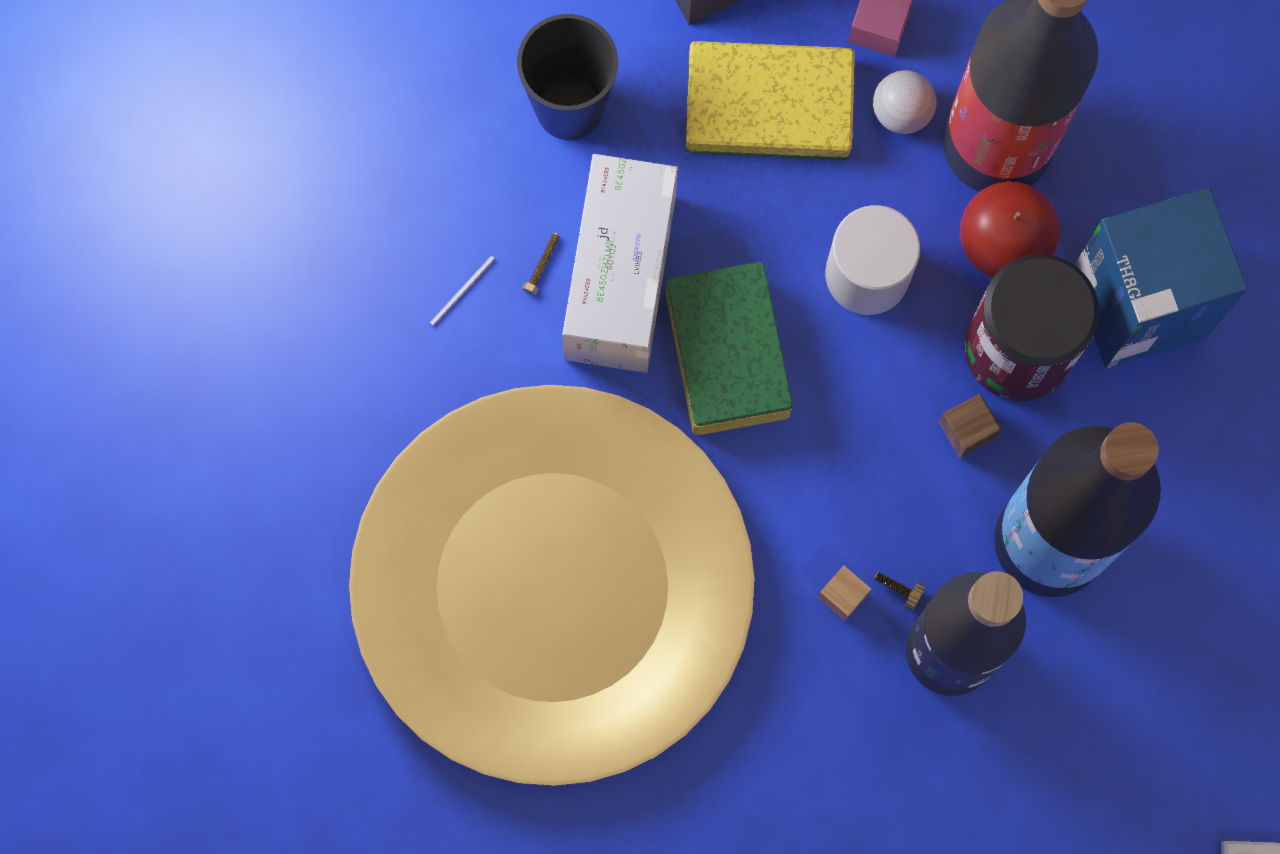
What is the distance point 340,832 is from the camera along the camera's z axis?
6.090 ft

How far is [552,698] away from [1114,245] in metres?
0.467

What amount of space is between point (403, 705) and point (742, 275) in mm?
362

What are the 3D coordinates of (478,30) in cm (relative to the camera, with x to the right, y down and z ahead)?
(-11.2, -27.4, 197.3)

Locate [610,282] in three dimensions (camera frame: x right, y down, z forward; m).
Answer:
(-0.019, -0.094, 1.863)

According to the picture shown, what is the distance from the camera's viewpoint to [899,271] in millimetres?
1869

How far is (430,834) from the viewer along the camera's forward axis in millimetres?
1857

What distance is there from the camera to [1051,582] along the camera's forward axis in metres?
1.841

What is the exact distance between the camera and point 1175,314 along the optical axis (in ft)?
5.954

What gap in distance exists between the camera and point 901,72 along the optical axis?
193.4cm

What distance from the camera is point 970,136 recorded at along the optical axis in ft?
6.141

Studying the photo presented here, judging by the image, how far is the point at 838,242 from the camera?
1.873 m

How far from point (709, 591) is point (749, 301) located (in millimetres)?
194

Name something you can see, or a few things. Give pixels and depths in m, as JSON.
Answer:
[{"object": "bottle", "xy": [1079, 508], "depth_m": 1.686}, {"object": "box", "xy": [1161, 276], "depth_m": 1.809}]

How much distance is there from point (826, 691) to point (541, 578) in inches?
7.96
